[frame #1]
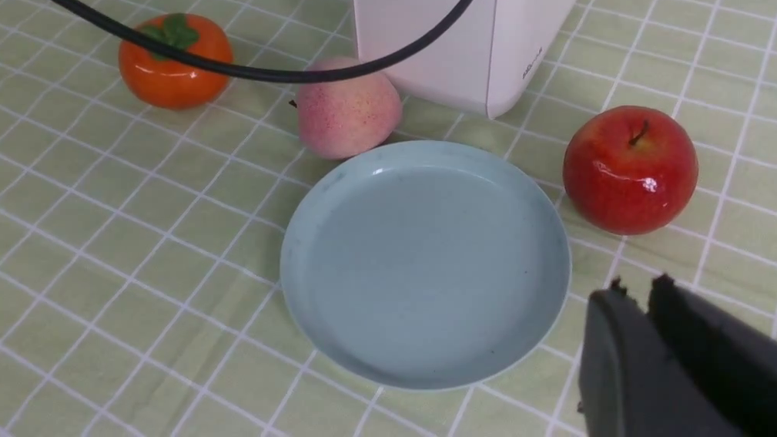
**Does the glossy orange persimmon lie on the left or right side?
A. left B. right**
A

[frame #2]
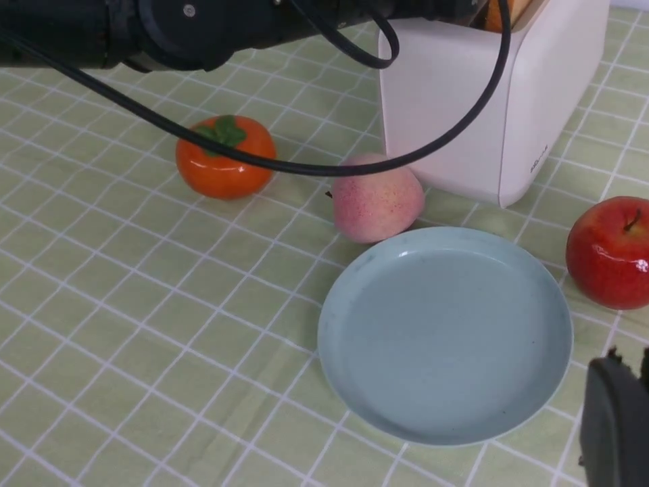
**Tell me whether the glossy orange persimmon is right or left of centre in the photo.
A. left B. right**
A

